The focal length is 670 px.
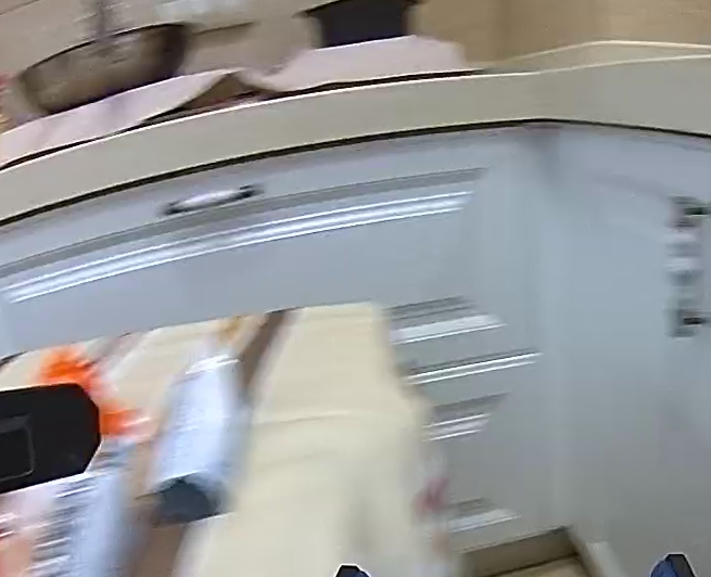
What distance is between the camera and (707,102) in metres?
0.407

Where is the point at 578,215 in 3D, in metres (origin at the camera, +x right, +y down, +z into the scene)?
(0.250, -0.089, 0.735)

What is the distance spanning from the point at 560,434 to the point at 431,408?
200 millimetres

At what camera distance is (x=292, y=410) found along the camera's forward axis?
1.159ft

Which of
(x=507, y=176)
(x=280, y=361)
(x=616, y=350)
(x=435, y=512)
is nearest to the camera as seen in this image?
(x=435, y=512)

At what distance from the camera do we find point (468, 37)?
1.284 m

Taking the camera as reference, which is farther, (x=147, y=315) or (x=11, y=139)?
(x=11, y=139)

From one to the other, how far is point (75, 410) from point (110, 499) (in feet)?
0.452

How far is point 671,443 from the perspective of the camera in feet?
1.881

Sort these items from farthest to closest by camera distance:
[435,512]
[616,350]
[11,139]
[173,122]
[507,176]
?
[11,139], [507,176], [173,122], [616,350], [435,512]

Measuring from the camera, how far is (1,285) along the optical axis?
782 mm

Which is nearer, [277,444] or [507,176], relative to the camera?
[277,444]

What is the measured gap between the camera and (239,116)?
2.441 feet

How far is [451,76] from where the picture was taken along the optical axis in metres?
0.796

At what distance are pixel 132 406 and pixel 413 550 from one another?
221 millimetres

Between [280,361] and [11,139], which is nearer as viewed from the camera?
[280,361]

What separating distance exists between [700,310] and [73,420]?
48.9 centimetres

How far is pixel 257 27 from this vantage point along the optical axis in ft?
4.081

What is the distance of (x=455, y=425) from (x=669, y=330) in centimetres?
40.1

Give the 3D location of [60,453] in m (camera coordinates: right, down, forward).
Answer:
(-0.059, 0.029, 0.119)

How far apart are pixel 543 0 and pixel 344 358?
858mm

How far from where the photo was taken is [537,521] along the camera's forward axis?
3.121ft

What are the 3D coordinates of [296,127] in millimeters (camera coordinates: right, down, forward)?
(-72, -185, 753)
